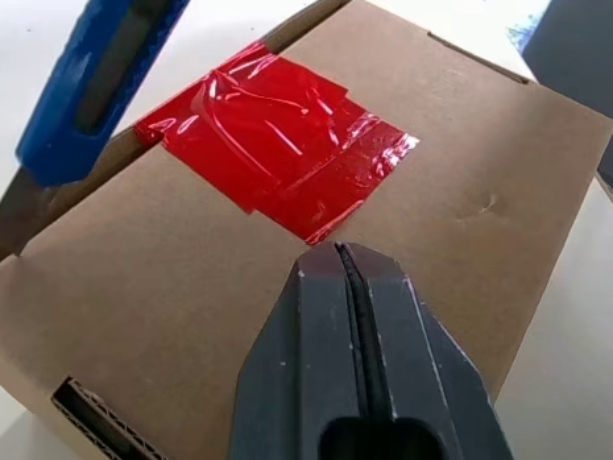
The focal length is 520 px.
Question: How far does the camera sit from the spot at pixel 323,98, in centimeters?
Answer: About 14 centimeters.

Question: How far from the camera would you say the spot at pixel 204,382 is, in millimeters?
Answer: About 90 millimeters.

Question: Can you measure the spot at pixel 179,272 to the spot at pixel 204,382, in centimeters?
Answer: About 2 centimeters.

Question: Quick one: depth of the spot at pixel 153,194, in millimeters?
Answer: About 114 millimeters.

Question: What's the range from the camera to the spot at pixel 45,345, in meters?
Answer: About 0.09 meters.

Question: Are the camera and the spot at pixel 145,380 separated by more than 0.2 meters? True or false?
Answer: False.

